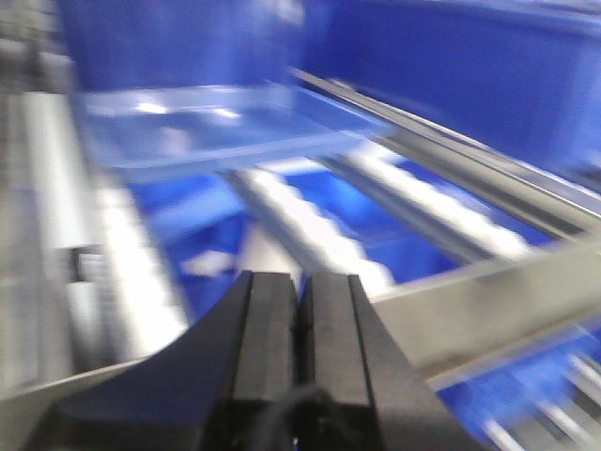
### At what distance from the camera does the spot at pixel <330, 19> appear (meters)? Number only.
0.802

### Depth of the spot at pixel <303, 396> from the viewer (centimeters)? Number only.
7.7

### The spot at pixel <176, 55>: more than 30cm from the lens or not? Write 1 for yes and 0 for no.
1

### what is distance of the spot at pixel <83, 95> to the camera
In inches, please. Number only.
23.4

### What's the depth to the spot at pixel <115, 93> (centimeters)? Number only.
61.4

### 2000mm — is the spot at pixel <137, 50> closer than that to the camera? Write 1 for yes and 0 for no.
1

